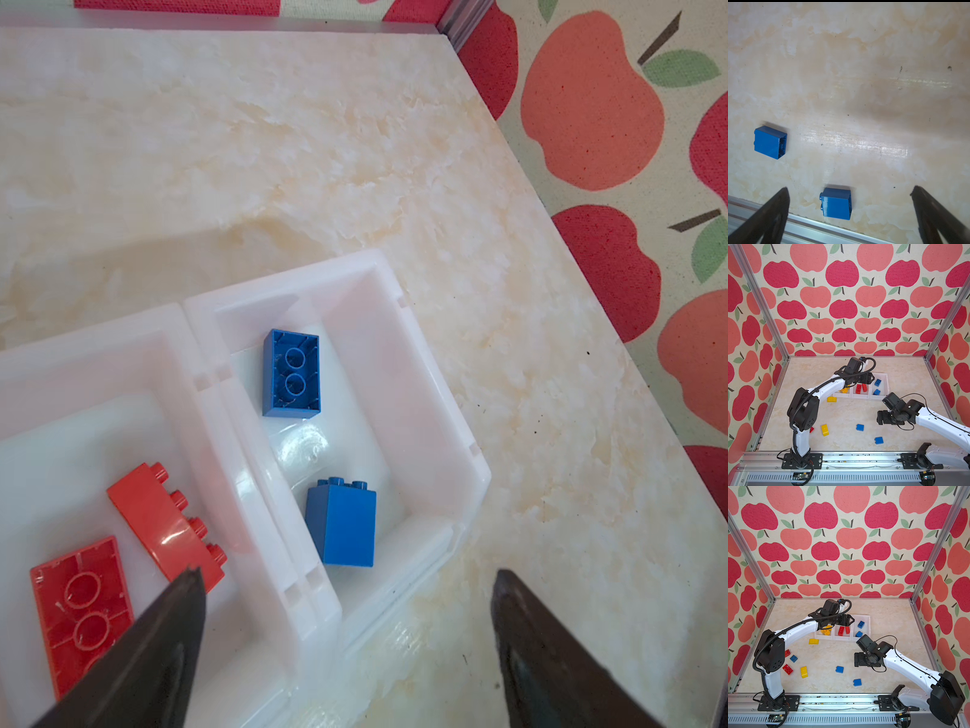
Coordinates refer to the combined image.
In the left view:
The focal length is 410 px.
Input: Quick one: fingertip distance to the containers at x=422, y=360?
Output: 154 mm
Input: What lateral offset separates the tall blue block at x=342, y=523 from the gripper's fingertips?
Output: left 1 mm
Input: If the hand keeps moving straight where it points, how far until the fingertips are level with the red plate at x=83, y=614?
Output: 49 mm
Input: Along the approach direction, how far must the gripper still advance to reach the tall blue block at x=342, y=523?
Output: 103 mm
